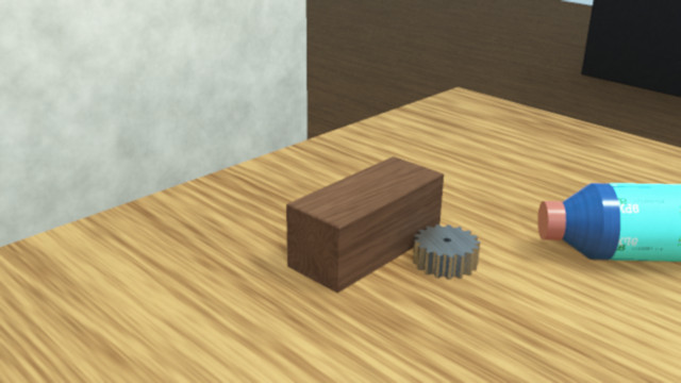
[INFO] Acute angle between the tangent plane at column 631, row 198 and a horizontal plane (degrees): 25
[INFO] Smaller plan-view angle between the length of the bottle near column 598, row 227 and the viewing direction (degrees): 89
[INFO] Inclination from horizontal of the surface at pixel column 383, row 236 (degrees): 90
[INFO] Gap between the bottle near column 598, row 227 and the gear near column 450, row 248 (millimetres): 50
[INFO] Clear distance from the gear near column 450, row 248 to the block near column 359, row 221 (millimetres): 5
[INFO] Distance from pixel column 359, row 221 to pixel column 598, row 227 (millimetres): 177
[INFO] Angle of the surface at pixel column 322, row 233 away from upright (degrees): 0
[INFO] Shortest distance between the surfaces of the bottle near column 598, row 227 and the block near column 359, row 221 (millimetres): 76
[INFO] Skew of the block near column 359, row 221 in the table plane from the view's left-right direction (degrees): 48
